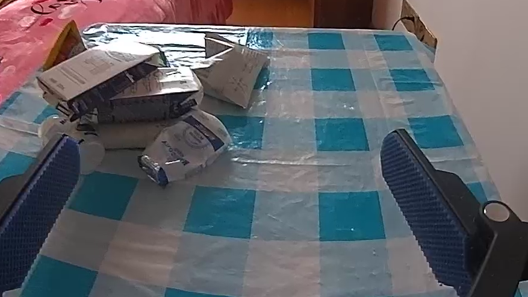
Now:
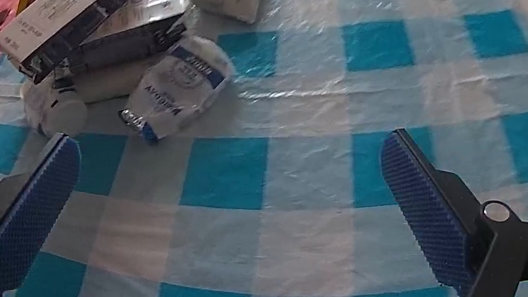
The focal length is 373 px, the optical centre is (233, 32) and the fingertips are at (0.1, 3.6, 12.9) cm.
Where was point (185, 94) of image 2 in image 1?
[192, 152]
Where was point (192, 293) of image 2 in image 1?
[193, 295]
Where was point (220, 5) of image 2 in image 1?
[221, 91]
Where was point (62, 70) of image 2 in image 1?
[90, 117]
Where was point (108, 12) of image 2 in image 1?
[134, 79]
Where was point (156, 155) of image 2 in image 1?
[163, 195]
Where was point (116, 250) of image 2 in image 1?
[126, 261]
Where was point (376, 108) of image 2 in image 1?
[338, 176]
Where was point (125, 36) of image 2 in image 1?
[149, 100]
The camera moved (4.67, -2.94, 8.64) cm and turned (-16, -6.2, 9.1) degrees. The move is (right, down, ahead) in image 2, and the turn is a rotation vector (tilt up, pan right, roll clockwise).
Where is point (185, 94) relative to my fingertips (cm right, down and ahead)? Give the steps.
Match in image 1: (192, 152)
Lens distortion: small
Corrected for the turn = (192, 152) rotated by (16, 6.2, -9.1) degrees = (244, 46)
Disparity in x = 244 - 185 = 59 px
Pixels from centre = 244 - 233 = 11 px
Depth = (focal length × move right - pixels from centre × move ahead) / disparity = (373 × 4.67 - 11 × 8.64) / 59 = (1741.91 - 95.04) / 59 = 1646.87 / 59 = 27.9 cm
Right of the camera = (x - centre x) × depth / focal length = (185 - 233) × 27.9 / 373 = -3.6 cm
Down from the camera = (y - centre y) × depth / focal length = (94 - 32) × 27.9 / 373 = 4.6 cm
Offset = (right, down, depth) - fingertips = (-3.6, 4.6, 27.9) - (0.1, 3.6, 12.9) = (-3.7, 1.0, 15.0) cm
Between the fingers? no
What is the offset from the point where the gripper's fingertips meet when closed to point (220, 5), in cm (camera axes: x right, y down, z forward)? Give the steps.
Match in image 1: (221, 91)
Lens distortion: small
Corrected for the turn = (221, 91) rotated by (16, 6.2, -9.1) degrees = (263, -16)
Disparity in x = 263 - 220 = 43 px
Pixels from centre = 263 - 233 = 30 px
Depth = (focal length × move right - pixels from centre × move ahead) / disparity = (373 × 4.67 - 30 × 8.64) / 43 = (1741.91 - 259.2) / 43 = 1482.71 / 43 = 34.5 cm
Right of the camera = (x - centre x) × depth / focal length = (220 - 233) × 34.5 / 373 = -1.2 cm
Down from the camera = (y - centre y) × depth / focal length = (5 - 32) × 34.5 / 373 = -2.5 cm
Offset = (right, down, depth) - fingertips = (-1.2, -2.5, 34.5) - (0.1, 3.6, 12.9) = (-1.3, -6.1, 21.6) cm
Between the fingers? no
